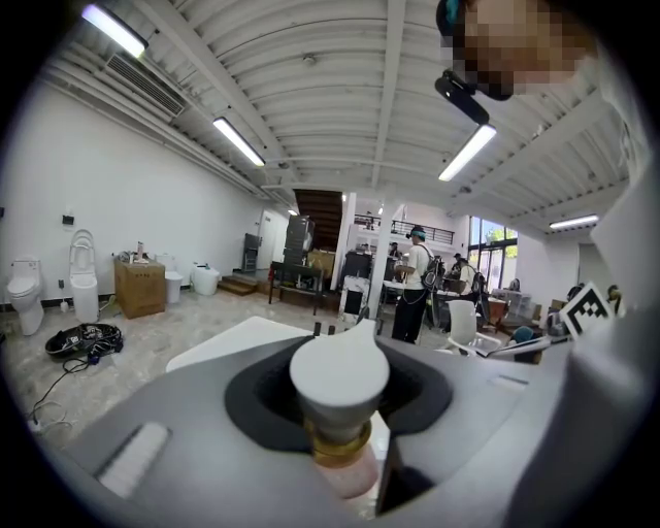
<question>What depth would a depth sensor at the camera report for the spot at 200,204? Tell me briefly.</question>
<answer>Estimated at 2.41 meters.</answer>
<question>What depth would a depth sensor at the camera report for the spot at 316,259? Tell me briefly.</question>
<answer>Estimated at 3.09 meters.</answer>
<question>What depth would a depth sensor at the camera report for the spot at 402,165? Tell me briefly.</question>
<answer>Estimated at 1.98 meters.</answer>
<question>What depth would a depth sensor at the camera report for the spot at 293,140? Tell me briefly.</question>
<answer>Estimated at 2.07 meters.</answer>
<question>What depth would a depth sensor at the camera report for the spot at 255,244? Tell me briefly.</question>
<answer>Estimated at 4.14 meters.</answer>
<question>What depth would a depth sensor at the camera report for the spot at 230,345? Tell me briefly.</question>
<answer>Estimated at 0.68 meters.</answer>
